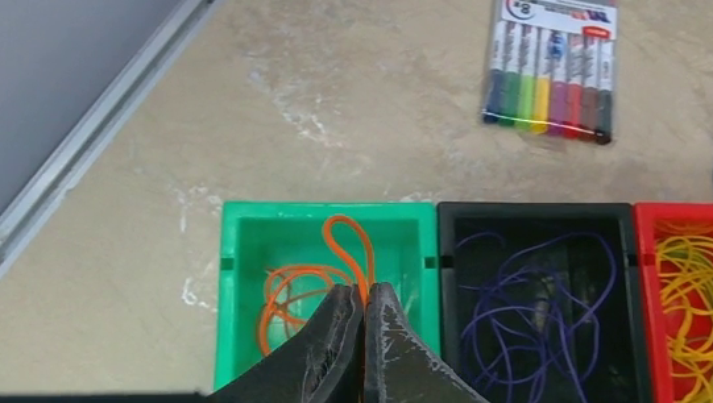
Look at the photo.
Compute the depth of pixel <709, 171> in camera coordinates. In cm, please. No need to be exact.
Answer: 42 cm.
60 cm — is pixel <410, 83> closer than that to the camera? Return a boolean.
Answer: True
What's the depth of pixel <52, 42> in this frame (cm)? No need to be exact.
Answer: 38 cm.
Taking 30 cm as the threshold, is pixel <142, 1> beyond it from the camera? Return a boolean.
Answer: True
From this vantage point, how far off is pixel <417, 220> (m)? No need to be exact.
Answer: 0.32 m.
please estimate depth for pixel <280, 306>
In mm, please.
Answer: 367 mm.
